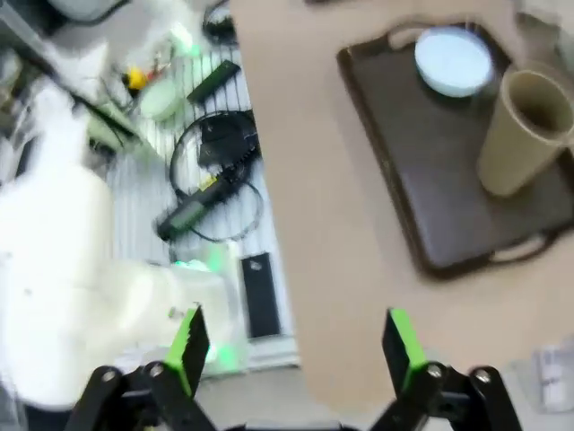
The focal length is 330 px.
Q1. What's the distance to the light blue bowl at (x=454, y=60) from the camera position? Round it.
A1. That's 38 cm.

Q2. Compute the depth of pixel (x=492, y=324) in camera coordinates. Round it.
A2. 33 cm from the camera.

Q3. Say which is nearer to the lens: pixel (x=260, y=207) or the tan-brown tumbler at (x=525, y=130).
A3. The tan-brown tumbler at (x=525, y=130), by the look of it.

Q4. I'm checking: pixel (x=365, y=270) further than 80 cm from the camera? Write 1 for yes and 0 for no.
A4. 0

